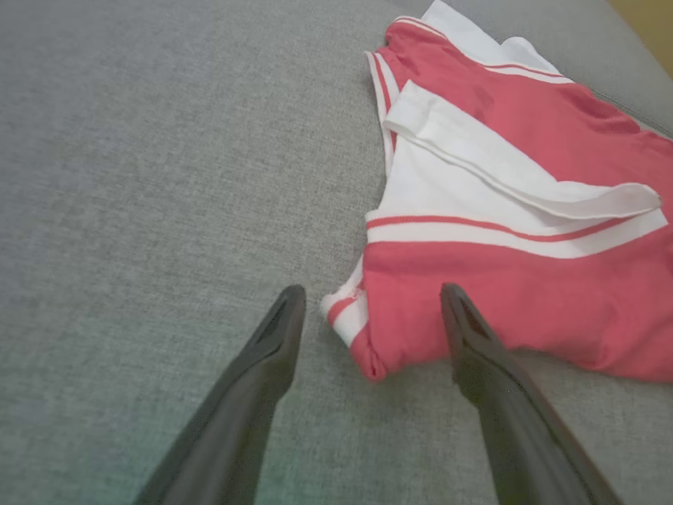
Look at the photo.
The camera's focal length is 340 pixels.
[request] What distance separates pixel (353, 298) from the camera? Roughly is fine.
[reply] about 11 centimeters
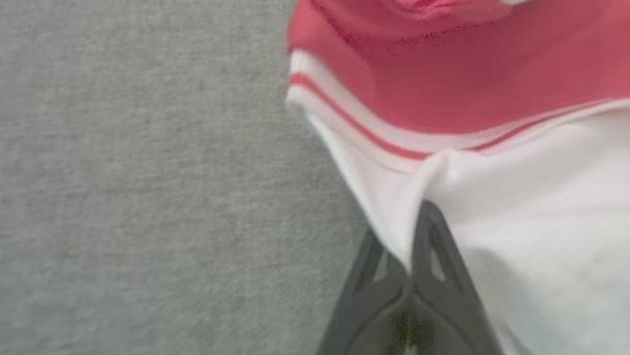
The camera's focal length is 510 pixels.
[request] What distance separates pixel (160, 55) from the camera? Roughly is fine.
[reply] about 16 centimeters
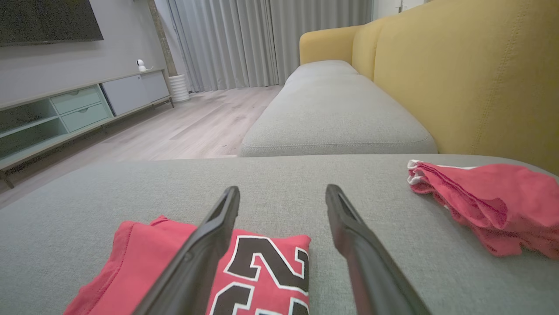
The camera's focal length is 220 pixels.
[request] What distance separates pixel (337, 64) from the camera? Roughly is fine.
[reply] about 195 centimeters
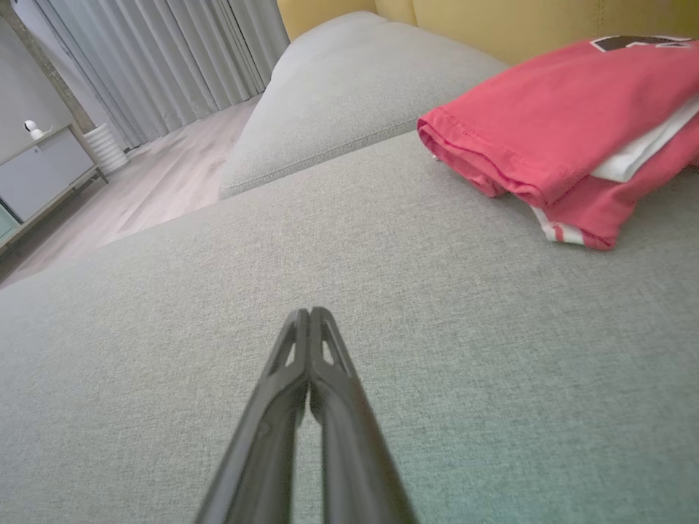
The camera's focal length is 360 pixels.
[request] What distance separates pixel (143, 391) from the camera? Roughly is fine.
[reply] about 21 centimeters
